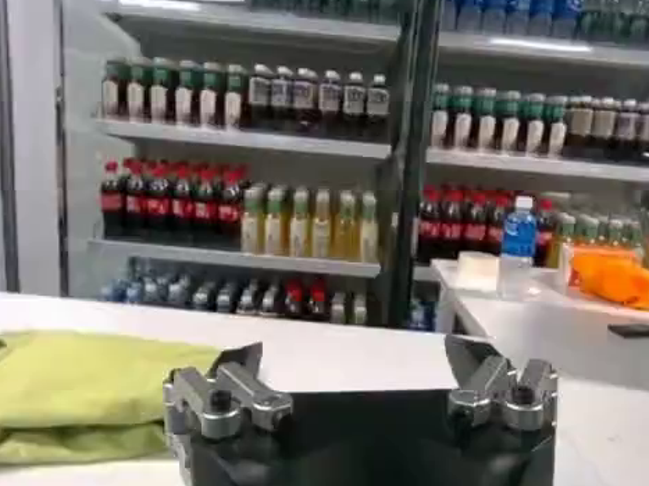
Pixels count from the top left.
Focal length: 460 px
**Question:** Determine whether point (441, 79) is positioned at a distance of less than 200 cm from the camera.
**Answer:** Yes.

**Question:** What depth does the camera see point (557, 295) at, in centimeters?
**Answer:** Approximately 98 cm.

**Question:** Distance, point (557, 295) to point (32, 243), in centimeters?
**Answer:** Approximately 213 cm.

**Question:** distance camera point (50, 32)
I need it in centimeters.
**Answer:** Approximately 195 cm.

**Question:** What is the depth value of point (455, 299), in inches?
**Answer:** Approximately 36 in.

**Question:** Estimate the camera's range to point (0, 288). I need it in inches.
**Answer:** Approximately 84 in.

